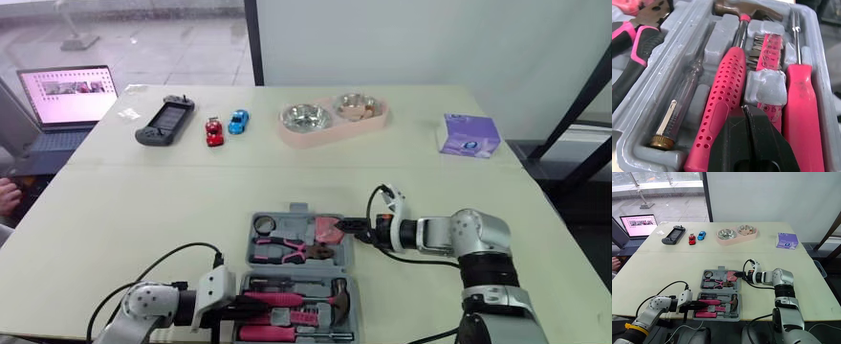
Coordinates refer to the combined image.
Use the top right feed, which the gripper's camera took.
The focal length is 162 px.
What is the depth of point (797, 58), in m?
0.14
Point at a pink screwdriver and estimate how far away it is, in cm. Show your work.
Pixel: (803, 115)
Edge pixels: (785, 104), (817, 101)
Span in pixels = sqrt((817 - 785)**2 + (104 - 101)**2) = 32 px
True span ~ 2.1 cm
Depth = focal length * true span / span in pixels = 162 * 2.1 / 32 = 10.6 cm
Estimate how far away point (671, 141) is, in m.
0.09
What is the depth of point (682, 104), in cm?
10.4
